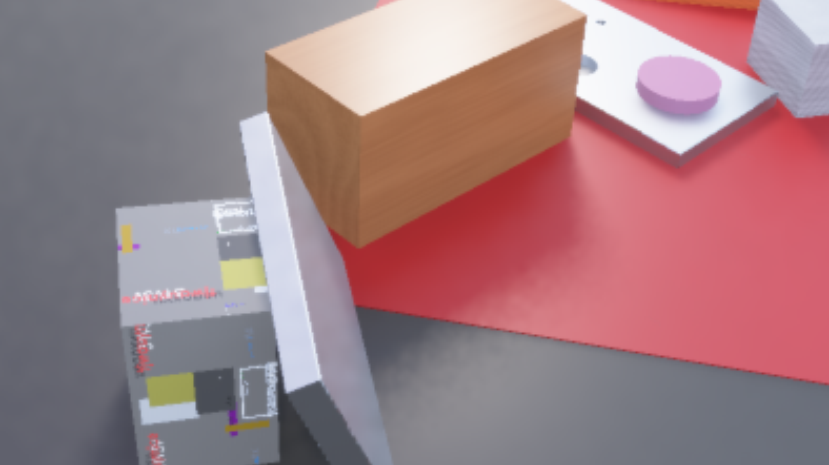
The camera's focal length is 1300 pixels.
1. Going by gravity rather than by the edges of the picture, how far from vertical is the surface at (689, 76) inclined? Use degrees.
90
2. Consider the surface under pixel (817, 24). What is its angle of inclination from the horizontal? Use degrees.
0
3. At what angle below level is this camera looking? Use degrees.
39
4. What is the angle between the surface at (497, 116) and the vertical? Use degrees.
0
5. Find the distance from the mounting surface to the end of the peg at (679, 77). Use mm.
8
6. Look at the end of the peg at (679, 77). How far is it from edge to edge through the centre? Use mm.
42
